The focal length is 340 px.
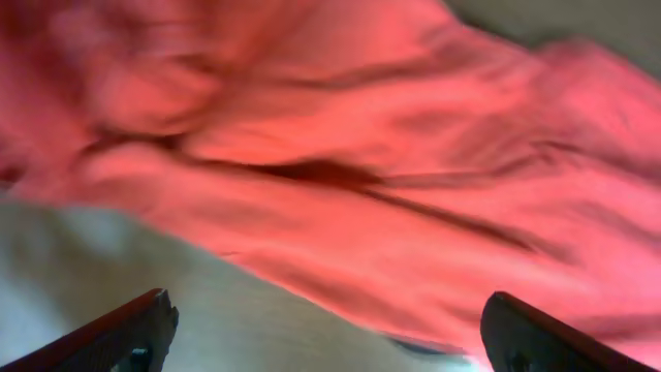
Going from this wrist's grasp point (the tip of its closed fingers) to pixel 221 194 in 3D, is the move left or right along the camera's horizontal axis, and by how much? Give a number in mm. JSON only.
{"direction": "left", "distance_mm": 74}

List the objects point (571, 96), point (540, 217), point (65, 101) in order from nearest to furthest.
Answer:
point (571, 96) → point (540, 217) → point (65, 101)

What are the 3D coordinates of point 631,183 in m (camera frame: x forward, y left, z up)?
(0.206, -0.189, 0.001)

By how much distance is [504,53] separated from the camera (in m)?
0.200

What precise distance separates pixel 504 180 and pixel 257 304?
20.4cm

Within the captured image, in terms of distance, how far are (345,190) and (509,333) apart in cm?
15.5

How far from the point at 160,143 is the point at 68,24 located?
10.6 cm

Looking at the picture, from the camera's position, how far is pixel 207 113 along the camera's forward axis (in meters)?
0.232

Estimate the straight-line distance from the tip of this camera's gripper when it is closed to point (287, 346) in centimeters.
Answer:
20.6

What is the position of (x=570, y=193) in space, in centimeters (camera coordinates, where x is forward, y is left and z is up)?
(21.3, -15.6, -0.6)

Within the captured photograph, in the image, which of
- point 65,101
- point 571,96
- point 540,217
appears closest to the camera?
point 571,96

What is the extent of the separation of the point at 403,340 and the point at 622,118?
0.677ft

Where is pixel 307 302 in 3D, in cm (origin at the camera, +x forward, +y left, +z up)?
(26.1, 1.6, -9.1)

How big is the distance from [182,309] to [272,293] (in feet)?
0.270

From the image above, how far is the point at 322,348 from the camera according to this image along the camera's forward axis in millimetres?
269

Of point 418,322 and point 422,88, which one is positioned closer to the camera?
point 422,88

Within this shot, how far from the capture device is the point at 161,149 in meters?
0.235

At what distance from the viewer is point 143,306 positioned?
3.16 inches

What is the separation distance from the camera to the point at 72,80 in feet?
0.790

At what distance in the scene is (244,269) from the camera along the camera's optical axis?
26.0 cm

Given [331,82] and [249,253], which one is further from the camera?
[249,253]

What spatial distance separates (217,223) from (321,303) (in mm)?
98

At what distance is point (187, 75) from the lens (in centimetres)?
23.2

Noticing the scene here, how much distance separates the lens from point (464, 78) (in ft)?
0.676

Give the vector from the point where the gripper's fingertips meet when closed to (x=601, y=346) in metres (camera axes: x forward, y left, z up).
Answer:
(-0.032, -0.052, 0.004)

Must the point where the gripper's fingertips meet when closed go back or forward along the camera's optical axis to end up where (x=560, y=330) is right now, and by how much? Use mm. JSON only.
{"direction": "back", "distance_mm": 26}

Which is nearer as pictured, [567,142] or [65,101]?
[567,142]
